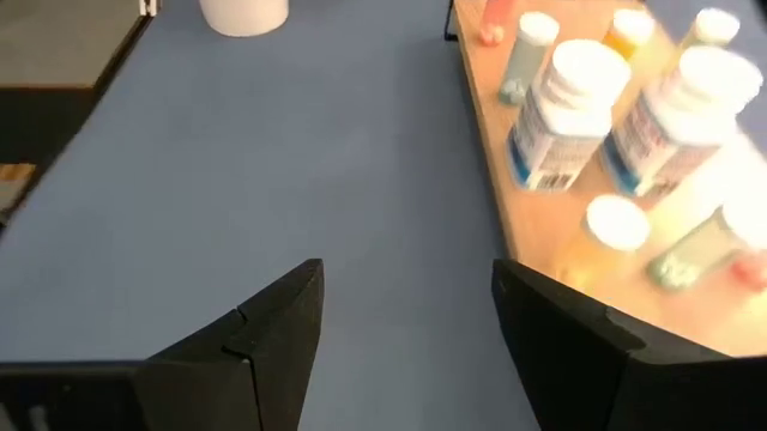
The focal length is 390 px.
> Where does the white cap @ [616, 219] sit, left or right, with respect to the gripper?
right
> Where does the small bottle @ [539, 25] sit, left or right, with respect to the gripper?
right
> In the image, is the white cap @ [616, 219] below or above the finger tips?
above
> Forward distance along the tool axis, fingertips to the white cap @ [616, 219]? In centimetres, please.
approximately 6.7 centimetres
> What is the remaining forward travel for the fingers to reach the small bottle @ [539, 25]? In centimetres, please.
approximately 19.0 centimetres
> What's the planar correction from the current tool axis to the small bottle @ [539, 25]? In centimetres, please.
9.5 centimetres right and 8.1 centimetres up
